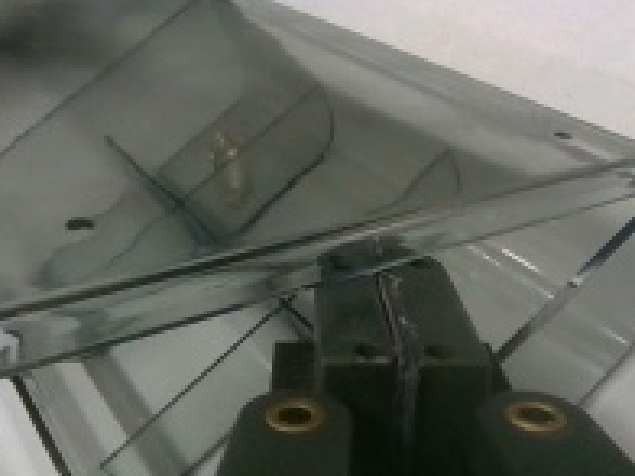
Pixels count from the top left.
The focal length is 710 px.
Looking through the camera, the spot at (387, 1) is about 293 millimeters away.
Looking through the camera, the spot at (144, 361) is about 212 millimeters away.
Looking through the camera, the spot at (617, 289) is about 142 millimeters away.
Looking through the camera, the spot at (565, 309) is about 131 millimeters away.
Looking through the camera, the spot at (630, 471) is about 63 millimeters away.
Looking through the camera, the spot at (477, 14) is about 266 millimeters away.
